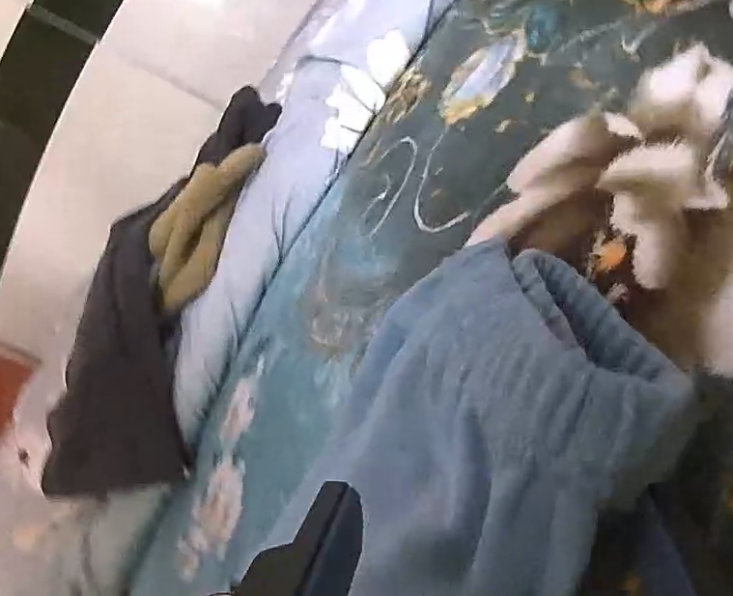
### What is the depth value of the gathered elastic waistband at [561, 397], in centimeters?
11.8 centimeters

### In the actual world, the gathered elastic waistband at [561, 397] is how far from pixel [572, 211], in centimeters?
10.1 centimeters

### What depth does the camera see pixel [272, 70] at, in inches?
50.0 inches

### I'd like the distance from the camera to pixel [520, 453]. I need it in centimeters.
12.1 centimeters

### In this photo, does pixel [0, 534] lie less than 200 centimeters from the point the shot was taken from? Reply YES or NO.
YES

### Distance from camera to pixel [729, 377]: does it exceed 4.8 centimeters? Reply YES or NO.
YES

